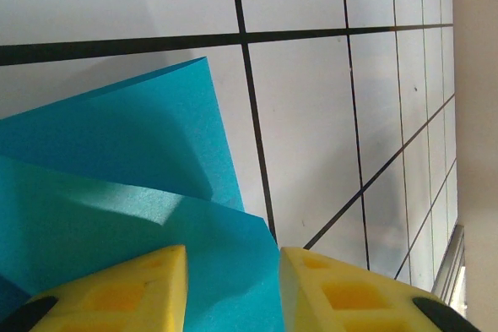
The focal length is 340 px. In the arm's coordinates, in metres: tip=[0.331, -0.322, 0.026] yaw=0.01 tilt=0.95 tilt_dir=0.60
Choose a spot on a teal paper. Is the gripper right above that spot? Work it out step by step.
Teal paper: pixel (148, 130)
Going straight down, the gripper lands at: (223, 260)
Offset right in the picture ≈ -0.022 m
Offset up in the picture ≈ 0.037 m
Picture right, in the arm's axes = (cos(yaw), sin(yaw)) = (cos(0.01), sin(0.01)) = (1.000, 0.010)
Picture up, in the arm's axes = (-sin(yaw), cos(yaw)) = (-0.010, 1.000)
Move = offset right * picture right + offset up * picture up = -0.022 * (1.000, 0.010) + 0.037 * (-0.010, 1.000) = (-0.022, 0.037) m
Goal = tip + move = (0.331, -0.322) + (-0.022, 0.037) = (0.309, -0.285) m
Distance to move = sqrt((-0.022)^2 + 0.037^2) = 0.043 m
Lined up (within 0.02 m)? 0.043 >= 0.02, so no
